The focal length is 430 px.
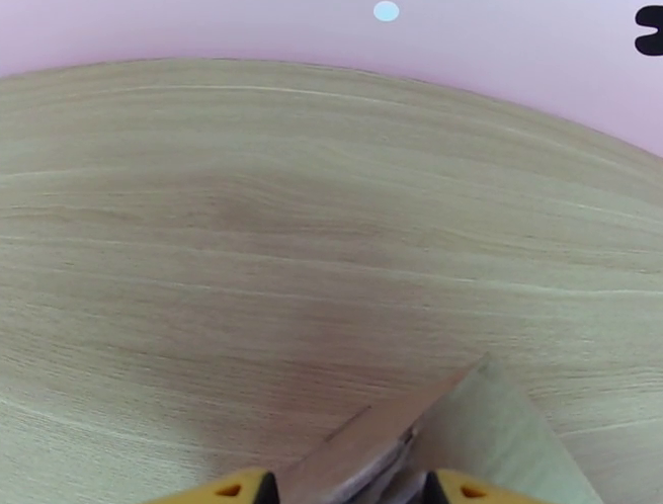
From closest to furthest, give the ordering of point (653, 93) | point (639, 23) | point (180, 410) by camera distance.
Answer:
point (180, 410)
point (639, 23)
point (653, 93)

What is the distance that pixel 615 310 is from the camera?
12.26 inches

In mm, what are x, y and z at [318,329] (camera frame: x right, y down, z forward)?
(-9, 50, 274)

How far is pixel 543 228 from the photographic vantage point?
1.096 ft

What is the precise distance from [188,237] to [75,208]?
0.341 ft

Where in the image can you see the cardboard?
(463, 429)

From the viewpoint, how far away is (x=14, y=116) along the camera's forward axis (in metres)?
0.319

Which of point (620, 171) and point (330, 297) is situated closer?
point (330, 297)

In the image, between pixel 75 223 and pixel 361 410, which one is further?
pixel 75 223

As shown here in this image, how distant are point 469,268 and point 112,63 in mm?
392

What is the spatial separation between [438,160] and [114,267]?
269 millimetres

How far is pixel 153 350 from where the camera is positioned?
0.252 metres

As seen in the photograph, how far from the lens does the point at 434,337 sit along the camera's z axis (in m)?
0.281

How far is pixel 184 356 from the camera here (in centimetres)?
25.4

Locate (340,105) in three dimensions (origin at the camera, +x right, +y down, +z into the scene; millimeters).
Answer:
(7, -128, 358)

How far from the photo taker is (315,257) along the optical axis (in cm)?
29.4

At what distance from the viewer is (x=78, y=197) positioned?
29.1cm

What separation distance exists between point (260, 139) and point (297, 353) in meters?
0.173
